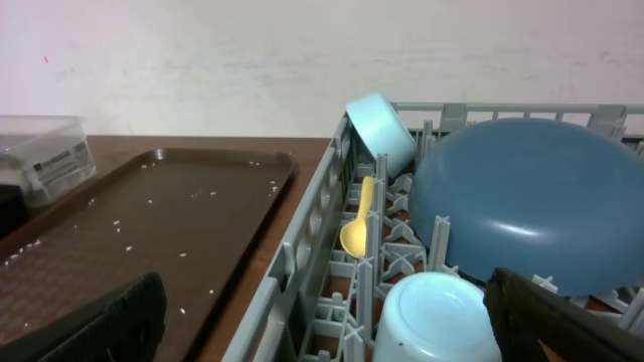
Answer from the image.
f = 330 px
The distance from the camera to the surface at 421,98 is five hundred sixty-five millimetres.
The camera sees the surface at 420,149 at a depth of four hundred ninety-six millimetres.
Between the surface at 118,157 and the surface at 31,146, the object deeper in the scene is the surface at 118,157.
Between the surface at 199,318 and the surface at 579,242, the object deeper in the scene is the surface at 199,318.
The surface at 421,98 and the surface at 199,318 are four hundred seventy-six millimetres apart.
